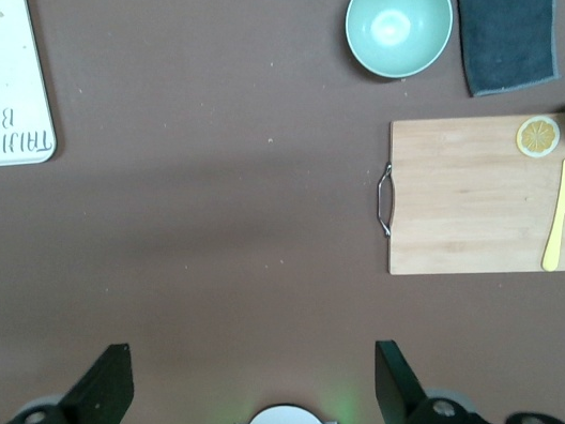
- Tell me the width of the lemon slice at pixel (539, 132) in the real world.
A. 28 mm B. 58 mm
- B
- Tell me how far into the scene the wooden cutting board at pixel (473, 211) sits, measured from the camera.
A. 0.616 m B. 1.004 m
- A
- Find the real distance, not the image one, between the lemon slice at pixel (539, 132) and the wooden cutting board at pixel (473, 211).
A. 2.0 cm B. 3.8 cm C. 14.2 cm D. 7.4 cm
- C
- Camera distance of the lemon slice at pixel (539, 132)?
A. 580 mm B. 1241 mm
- A
